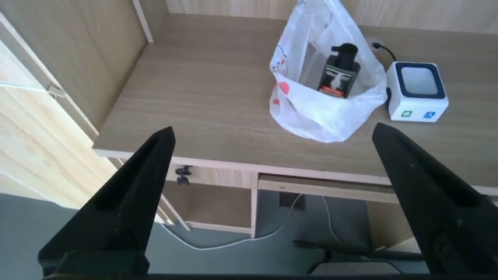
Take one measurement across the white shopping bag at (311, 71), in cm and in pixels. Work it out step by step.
Actual span ~ 22.8 cm
Edge pixels: (271, 71), (384, 71)
Apparent span = 384 - 271 = 113 px
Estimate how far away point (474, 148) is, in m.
0.473
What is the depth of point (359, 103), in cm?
43.1
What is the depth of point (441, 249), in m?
0.084
